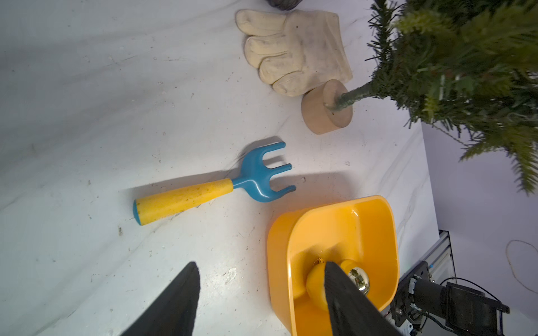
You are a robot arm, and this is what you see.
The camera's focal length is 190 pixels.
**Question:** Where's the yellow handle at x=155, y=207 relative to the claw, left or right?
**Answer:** Left.

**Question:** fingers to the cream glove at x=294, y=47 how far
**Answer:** 33.3 cm.

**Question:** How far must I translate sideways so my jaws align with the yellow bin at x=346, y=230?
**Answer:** Right: 15.7 cm.

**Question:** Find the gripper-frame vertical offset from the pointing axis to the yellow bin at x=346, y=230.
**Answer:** Down: 18.3 cm.

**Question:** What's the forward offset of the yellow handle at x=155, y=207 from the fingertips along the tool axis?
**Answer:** 8.7 cm.

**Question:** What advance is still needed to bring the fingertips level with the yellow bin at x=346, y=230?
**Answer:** 21.2 cm.

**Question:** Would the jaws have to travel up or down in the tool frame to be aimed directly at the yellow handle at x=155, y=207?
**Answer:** Down.

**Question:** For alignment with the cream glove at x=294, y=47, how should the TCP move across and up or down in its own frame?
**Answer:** Right: 4.9 cm, up: 11.2 cm.

